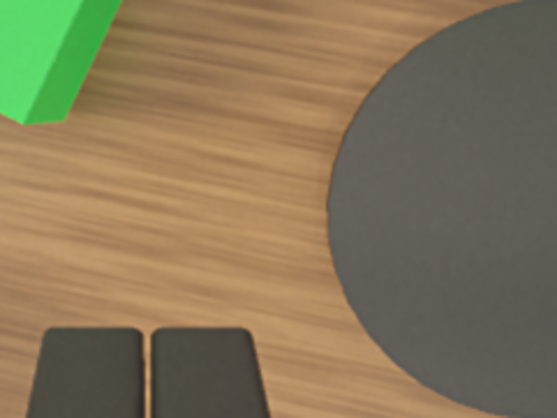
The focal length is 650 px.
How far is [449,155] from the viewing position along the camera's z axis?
0.161m

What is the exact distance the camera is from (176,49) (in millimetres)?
154

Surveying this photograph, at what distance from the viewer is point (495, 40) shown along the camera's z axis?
15.8 cm

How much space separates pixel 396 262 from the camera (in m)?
0.164

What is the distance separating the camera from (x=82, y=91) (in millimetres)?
153

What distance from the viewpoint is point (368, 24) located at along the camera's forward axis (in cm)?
15.8

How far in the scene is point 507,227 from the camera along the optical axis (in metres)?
0.165
